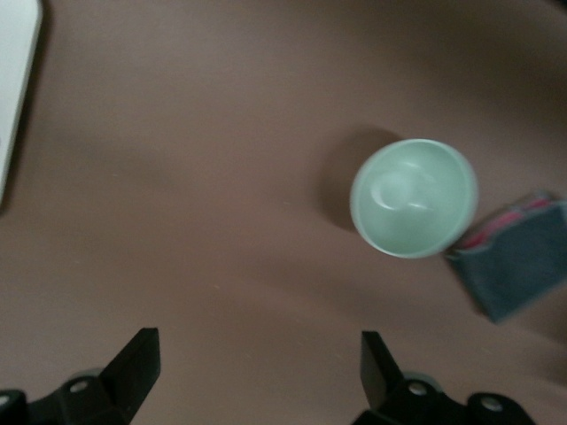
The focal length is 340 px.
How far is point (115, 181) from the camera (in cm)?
37.9
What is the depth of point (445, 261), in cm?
41.0
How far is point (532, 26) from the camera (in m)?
0.344
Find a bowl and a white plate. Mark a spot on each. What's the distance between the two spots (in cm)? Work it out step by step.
Bowl: pixel (414, 197), depth ≈ 37.4 cm
White plate: pixel (20, 15), depth ≈ 33.2 cm
Difference across the image ≈ 43.4 cm
Depth difference = 37.4 − 33.2 = 4.2 cm
Straight-line distance = √(difference across the image² + depth difference²) = √(43.4² + 4.2²) = 43.6 cm
